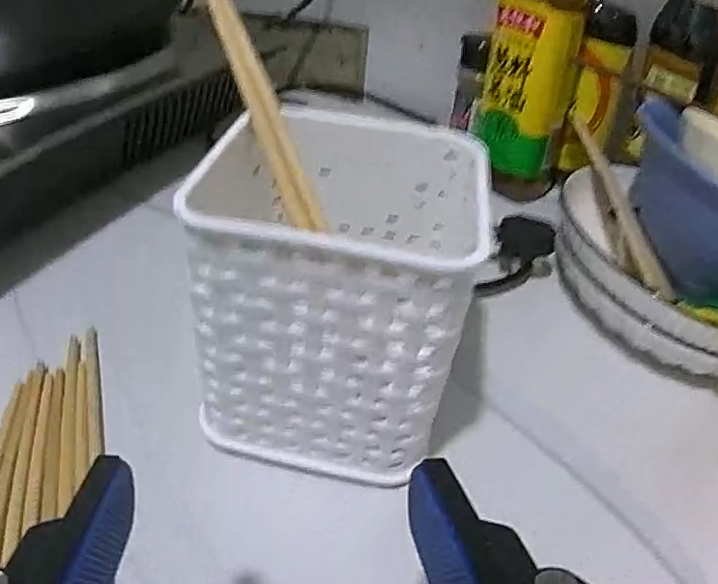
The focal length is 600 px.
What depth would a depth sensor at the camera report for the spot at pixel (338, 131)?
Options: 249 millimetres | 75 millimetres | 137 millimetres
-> 249 millimetres
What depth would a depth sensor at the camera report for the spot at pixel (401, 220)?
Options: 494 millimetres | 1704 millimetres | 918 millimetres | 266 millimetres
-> 266 millimetres
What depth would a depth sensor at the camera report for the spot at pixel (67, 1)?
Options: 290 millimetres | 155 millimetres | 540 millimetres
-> 290 millimetres
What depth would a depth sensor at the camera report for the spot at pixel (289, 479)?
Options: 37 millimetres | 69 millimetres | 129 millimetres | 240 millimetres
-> 240 millimetres
